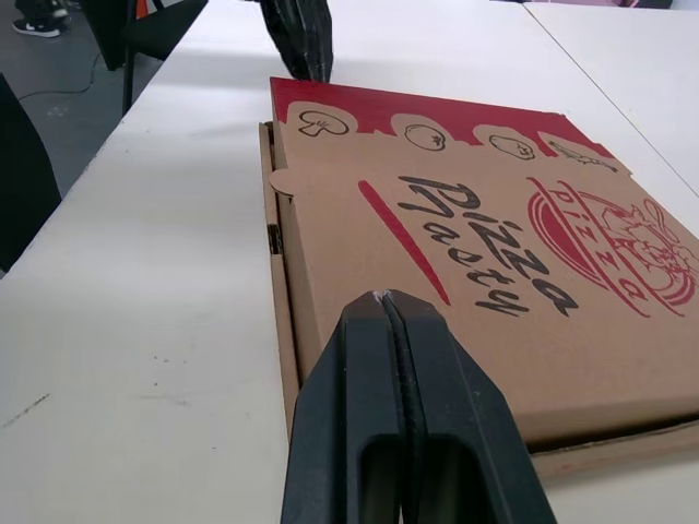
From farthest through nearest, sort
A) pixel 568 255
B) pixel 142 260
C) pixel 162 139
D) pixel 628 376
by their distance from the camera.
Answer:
1. pixel 162 139
2. pixel 142 260
3. pixel 568 255
4. pixel 628 376

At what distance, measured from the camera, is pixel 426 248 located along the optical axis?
138mm

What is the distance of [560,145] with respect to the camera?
22.9 centimetres

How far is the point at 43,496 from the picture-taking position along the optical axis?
144 millimetres

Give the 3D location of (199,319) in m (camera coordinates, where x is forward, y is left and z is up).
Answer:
(0.194, 0.068, -0.025)

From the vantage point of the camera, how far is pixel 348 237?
13.4cm

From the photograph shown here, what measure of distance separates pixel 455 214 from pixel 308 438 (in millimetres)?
114

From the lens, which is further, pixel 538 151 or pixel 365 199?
pixel 538 151

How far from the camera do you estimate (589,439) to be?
0.13 metres

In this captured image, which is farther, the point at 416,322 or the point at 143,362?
the point at 143,362

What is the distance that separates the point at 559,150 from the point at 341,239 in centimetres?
15.6

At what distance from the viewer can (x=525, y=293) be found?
14.1cm

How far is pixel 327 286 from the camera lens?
11.8 cm

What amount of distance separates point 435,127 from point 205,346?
143mm

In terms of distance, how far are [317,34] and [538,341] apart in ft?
0.61

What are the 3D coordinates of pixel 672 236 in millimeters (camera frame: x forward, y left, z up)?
(188, -142, 13)

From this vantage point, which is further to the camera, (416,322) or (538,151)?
(538,151)

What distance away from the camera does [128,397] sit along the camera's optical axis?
16.7 cm

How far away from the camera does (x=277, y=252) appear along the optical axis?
176 mm

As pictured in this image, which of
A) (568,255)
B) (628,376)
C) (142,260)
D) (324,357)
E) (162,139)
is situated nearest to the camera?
(324,357)

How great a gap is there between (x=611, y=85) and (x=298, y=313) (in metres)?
0.41

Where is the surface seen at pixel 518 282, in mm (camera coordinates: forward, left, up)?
(144, -57, -6)

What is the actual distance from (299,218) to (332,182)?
0.96 inches
